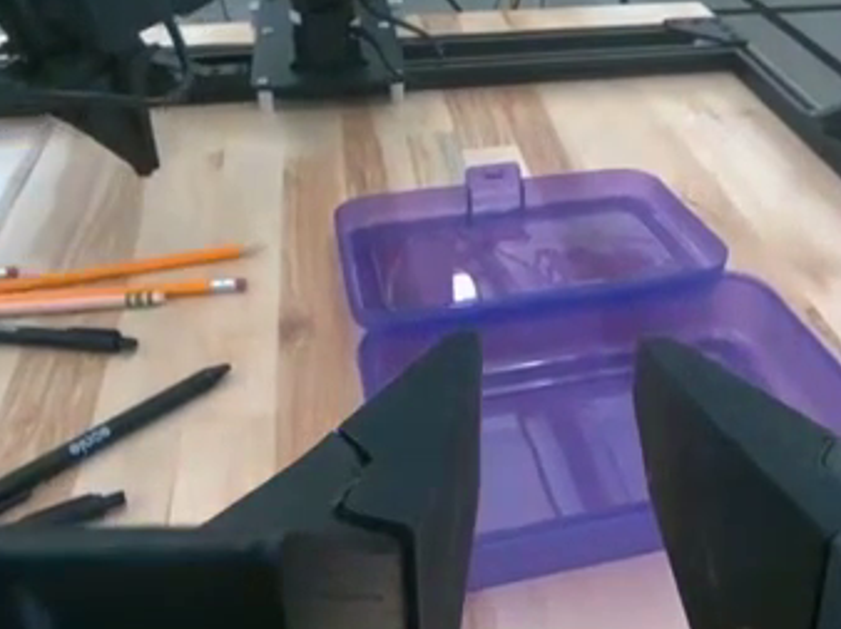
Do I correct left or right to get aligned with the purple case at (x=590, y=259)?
Should be right.
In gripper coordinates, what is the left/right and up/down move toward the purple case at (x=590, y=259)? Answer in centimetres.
The gripper should go 5.1 centimetres to the right and 14.0 centimetres down.
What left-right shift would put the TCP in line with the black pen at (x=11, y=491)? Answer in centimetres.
It comes to 21.9 centimetres to the left.
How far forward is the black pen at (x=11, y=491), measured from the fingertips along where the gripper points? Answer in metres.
I'd say 0.191 metres.
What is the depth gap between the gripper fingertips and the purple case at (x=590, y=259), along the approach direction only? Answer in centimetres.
It's 36.5 centimetres.
